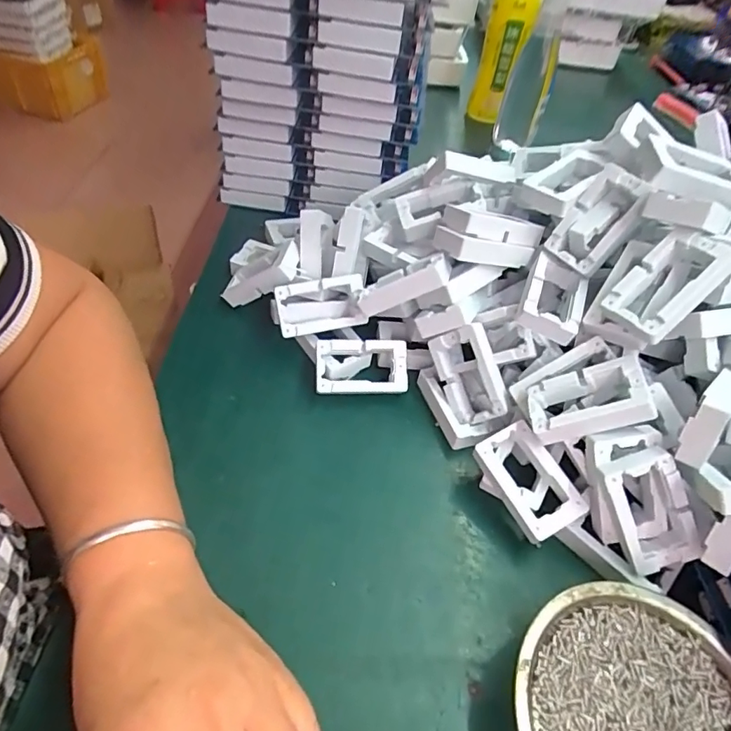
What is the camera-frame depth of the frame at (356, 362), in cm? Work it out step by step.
Edges: (315, 366), (407, 367)
Actual span across the view ≈ 7.0 cm
Span in pixels = √((407 - 315)² + (367 - 366)²) = 92 px
Focal length ≈ 510 px
Depth = focal length · actual span / span in pixels = 510 · 7.0 / 92 = 38.8 cm
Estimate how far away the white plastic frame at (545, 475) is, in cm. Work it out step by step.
Edges: (487, 437), (561, 530)
Actual span across the view ≈ 7.5 cm
Span in pixels = √((561 - 487)² + (530 - 437)²) = 119 px
Depth = focal length · actual span / span in pixels = 510 · 7.5 / 119 = 32.1 cm
